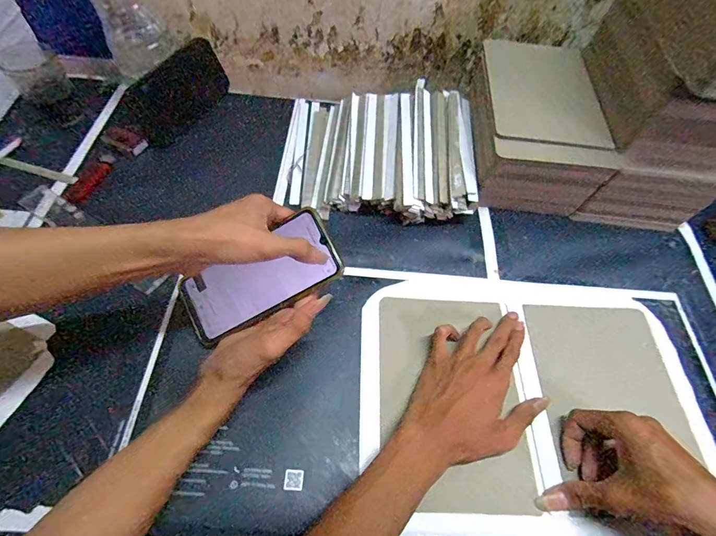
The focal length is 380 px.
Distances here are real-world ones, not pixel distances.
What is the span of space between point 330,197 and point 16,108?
0.45 meters

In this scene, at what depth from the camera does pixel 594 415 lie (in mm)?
351

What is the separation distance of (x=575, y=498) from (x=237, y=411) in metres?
0.32

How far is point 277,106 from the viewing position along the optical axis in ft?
2.04

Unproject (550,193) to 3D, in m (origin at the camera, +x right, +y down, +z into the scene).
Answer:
(0.251, -0.098, 0.500)

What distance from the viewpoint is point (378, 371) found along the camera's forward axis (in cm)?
40.6

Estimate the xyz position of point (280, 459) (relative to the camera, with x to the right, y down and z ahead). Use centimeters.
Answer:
(-7.2, 17.8, 35.4)

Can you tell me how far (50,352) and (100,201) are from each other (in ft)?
0.65

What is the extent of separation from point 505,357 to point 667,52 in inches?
14.98

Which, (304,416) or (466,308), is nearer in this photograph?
(304,416)

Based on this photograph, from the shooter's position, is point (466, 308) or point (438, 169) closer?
point (466, 308)

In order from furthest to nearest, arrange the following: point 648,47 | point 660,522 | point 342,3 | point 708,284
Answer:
1. point 342,3
2. point 708,284
3. point 648,47
4. point 660,522

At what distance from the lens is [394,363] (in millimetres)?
416

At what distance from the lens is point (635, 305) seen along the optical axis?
46.5 cm

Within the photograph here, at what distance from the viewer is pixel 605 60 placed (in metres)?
0.53

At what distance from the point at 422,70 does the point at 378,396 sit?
56.4cm

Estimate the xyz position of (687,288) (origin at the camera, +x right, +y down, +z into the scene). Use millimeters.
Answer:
(427, 27, 496)

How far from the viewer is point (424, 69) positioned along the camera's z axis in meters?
0.67

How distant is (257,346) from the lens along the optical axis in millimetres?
324

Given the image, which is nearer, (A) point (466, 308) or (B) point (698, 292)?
(A) point (466, 308)

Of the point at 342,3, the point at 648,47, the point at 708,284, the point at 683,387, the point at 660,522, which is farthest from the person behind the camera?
the point at 342,3

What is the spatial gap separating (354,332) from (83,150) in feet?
1.51

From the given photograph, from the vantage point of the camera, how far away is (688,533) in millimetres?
276
